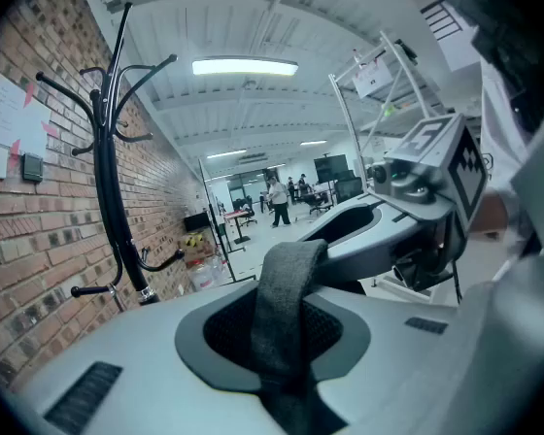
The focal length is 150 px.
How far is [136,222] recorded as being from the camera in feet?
2.705

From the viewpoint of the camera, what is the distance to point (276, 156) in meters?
4.159

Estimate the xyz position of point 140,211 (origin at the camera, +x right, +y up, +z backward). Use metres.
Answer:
(-1.021, 0.037, -0.908)

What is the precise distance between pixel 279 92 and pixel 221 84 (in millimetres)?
1088

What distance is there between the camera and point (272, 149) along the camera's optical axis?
3.958 metres

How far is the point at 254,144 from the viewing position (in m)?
3.803

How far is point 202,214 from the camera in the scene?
2184 millimetres

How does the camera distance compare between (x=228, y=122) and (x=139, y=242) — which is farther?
(x=228, y=122)

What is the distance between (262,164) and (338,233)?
4294 millimetres

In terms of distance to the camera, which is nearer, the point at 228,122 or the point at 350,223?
the point at 350,223

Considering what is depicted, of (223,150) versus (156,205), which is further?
(223,150)

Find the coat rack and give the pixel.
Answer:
[110, 184]

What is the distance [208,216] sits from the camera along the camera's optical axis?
2225 mm

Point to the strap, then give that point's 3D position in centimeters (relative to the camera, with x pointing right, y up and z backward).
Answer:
[290, 283], at (1.2, -4.1, -8.7)

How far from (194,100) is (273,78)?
130.3 centimetres

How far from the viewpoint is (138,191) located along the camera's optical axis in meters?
0.921

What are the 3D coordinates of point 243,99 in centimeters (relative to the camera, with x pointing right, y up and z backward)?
(-46.0, 192.7, -195.8)

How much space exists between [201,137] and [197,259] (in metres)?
2.866

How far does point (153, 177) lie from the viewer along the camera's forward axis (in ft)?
4.069
